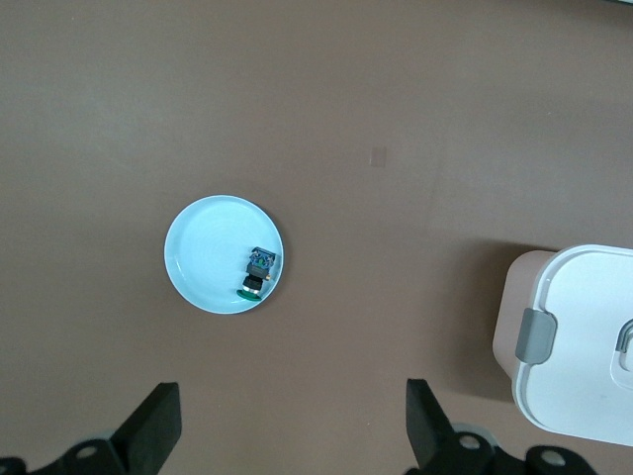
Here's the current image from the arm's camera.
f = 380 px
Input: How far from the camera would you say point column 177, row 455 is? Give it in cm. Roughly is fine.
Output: 65 cm
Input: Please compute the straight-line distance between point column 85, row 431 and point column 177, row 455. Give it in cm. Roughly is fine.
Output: 16 cm
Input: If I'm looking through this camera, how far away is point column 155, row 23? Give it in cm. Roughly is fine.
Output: 57 cm
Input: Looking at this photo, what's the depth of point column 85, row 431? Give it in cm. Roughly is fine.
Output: 65 cm
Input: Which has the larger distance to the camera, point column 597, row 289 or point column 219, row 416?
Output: Point column 219, row 416
